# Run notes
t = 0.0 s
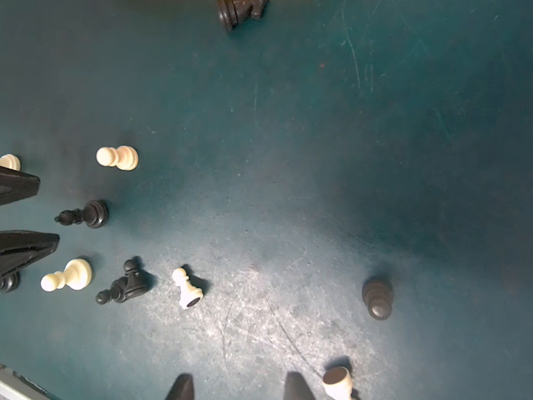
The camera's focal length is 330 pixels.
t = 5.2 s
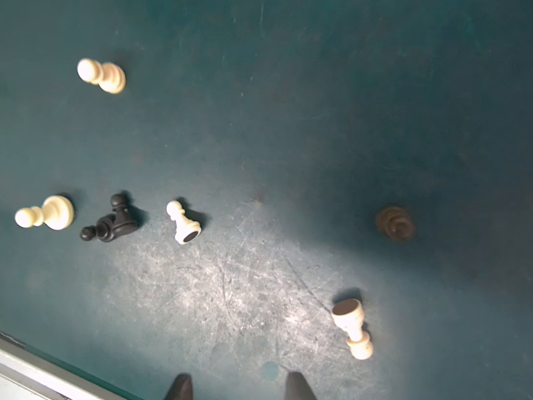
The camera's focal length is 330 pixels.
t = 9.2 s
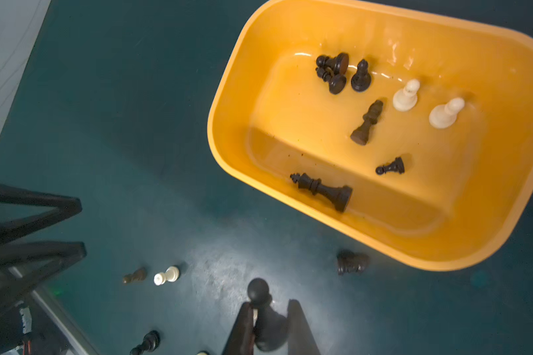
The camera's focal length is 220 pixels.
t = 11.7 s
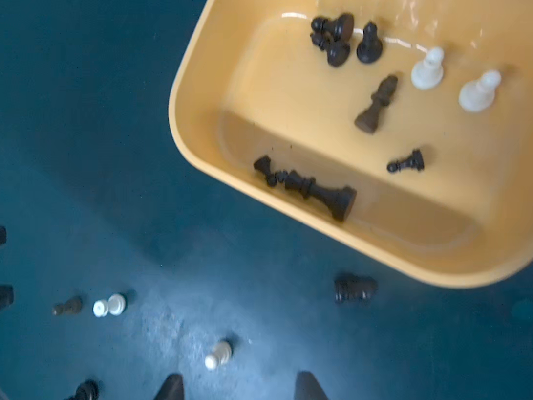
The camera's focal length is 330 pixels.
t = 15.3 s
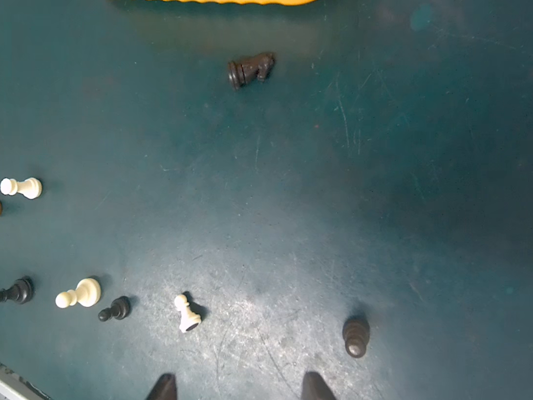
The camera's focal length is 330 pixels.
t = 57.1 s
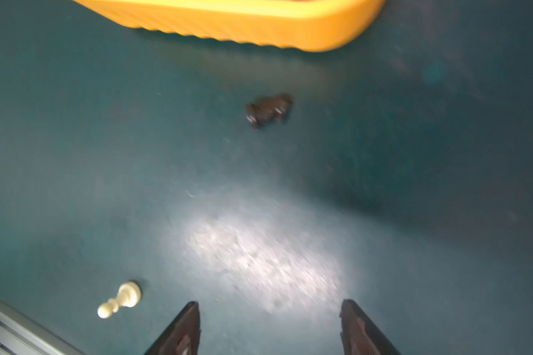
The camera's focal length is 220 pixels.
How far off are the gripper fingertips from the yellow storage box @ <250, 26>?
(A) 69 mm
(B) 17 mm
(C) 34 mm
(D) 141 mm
D
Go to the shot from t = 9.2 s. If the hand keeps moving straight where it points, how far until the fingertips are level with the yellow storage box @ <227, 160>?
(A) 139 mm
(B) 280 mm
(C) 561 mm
A
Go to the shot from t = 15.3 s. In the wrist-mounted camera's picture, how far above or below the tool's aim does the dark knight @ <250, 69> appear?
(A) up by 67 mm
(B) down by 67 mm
A
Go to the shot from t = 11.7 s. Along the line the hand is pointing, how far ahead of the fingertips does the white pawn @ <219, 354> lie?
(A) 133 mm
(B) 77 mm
A
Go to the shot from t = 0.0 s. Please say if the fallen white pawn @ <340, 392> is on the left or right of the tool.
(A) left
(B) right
B
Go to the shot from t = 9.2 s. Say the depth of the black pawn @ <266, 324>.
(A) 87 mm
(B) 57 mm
A
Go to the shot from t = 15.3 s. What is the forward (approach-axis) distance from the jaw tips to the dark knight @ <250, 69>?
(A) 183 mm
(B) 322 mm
A
